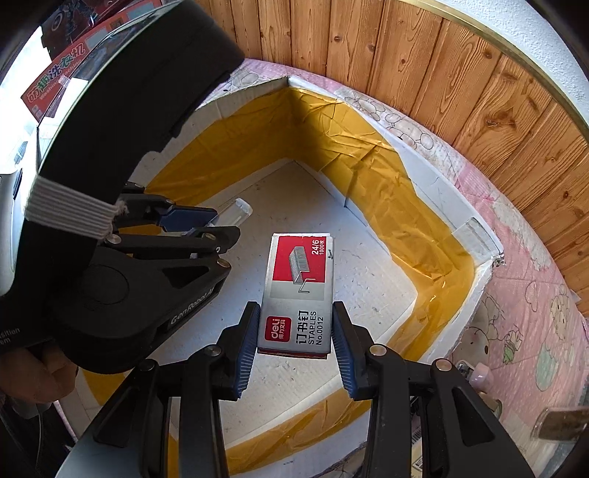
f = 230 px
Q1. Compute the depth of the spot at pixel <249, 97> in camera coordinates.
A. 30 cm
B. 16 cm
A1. B

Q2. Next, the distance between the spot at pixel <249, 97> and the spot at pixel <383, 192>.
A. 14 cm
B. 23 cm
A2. A

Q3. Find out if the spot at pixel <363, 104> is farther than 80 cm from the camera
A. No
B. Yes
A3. A

